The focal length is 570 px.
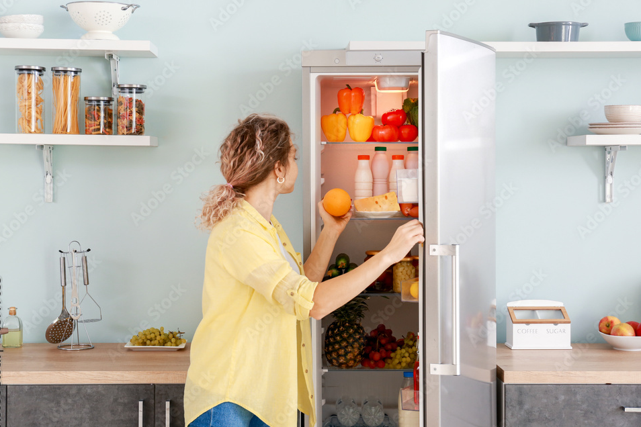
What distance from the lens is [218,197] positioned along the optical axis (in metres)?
1.66

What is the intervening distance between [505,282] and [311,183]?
1.04 meters

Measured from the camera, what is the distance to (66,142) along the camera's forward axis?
2199 millimetres

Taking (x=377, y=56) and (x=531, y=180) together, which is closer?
(x=377, y=56)

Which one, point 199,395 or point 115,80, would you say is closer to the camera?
point 199,395

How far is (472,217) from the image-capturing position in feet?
5.89

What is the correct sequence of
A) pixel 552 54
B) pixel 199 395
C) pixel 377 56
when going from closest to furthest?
pixel 199 395
pixel 377 56
pixel 552 54

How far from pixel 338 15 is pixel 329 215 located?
3.04 feet

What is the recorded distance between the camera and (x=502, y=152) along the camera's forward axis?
248 cm

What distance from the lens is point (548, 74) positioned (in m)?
2.47

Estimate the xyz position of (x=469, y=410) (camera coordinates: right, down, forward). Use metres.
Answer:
(0.47, 0.62, 1.82)

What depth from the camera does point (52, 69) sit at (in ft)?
7.30

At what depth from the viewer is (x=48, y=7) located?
243cm

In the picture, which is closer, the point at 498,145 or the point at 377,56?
the point at 377,56

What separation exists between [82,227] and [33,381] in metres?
0.70

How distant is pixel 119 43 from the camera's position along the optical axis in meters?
2.20

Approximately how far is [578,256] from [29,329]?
2390mm

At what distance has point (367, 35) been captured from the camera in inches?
95.6

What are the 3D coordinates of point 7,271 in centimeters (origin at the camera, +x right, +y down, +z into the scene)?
(-135, 25, 247)

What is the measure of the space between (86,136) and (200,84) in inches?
20.6

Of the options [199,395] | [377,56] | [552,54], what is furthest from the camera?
[552,54]

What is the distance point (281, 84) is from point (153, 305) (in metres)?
1.10

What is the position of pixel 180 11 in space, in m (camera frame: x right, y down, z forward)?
(-0.59, -0.86, 2.43)
